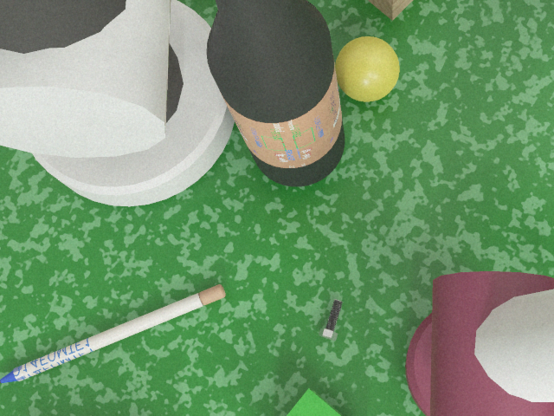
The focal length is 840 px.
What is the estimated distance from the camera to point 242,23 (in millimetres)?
343

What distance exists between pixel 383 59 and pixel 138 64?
164mm

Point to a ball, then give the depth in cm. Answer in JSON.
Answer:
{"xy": [367, 68], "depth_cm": 49.6}

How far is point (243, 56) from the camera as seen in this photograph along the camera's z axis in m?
0.366

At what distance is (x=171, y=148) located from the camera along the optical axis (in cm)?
50.3

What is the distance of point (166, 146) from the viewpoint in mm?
503

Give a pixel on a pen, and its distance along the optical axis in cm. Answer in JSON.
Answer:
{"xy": [114, 334], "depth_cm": 50.6}

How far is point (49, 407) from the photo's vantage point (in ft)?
1.668

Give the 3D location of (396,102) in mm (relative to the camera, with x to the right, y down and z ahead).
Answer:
(75, -67, 529)

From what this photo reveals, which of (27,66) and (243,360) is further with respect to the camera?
(243,360)

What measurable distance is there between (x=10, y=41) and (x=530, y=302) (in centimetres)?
24.3

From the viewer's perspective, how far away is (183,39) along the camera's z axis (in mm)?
520

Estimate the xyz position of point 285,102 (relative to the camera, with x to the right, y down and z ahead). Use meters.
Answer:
(0.004, -0.049, 0.390)

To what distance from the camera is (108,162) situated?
1.659ft

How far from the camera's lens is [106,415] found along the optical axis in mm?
503

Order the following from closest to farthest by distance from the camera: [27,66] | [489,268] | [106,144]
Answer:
[27,66] < [106,144] < [489,268]

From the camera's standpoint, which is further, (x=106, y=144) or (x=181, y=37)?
(x=181, y=37)

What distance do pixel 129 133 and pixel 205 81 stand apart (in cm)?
9.4

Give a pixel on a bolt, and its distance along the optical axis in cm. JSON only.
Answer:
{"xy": [331, 321], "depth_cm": 49.3}

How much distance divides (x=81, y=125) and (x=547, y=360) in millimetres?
250
